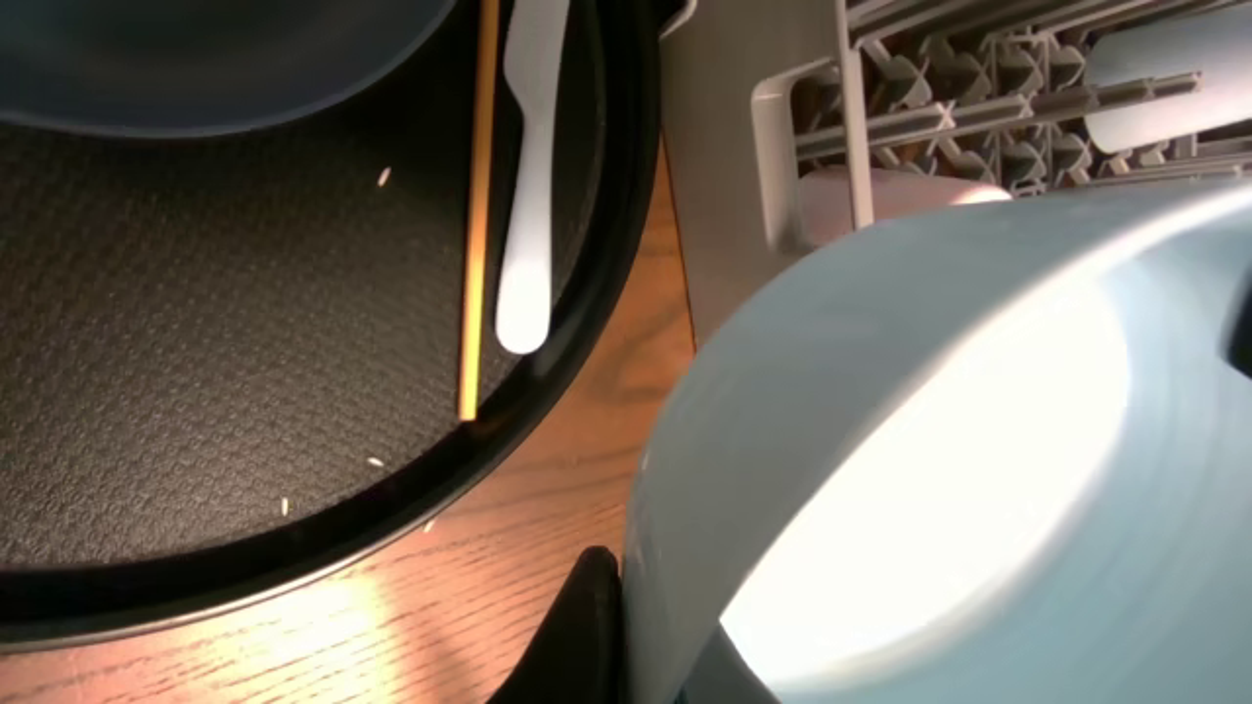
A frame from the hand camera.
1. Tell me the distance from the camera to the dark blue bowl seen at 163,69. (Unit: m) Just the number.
0.188
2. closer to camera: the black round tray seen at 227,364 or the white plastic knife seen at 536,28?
black round tray
